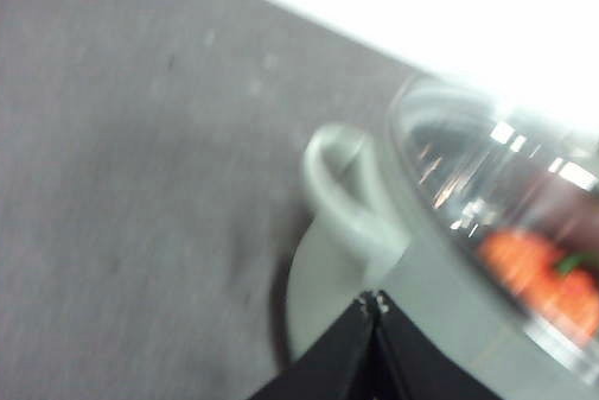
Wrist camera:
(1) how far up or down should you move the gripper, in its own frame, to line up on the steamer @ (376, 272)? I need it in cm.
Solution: The up/down offset of the steamer @ (376, 272) from the tool axis, in the gripper's frame, is 3.4 cm down.
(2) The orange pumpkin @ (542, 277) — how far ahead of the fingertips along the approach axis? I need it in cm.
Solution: Roughly 14.7 cm ahead of the tips.
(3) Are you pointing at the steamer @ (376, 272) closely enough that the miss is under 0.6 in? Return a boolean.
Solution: false
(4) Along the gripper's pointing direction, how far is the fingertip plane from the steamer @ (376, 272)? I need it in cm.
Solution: Around 8.2 cm to go.
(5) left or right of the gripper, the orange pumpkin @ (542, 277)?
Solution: It's right for the orange pumpkin @ (542, 277).
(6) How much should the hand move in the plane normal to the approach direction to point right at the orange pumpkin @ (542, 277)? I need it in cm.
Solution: Go 9.3 cm to the right and 7.1 cm down.
